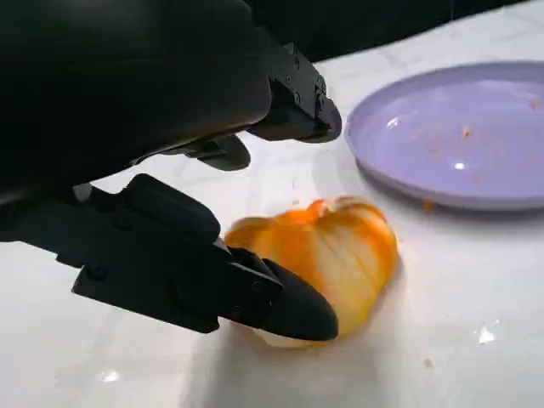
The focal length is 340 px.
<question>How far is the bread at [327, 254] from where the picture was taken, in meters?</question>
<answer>0.155 m</answer>
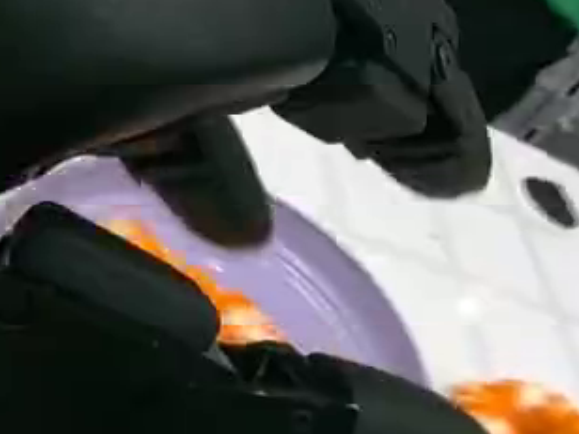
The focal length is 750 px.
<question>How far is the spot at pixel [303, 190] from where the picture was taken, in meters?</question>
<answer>0.434 m</answer>
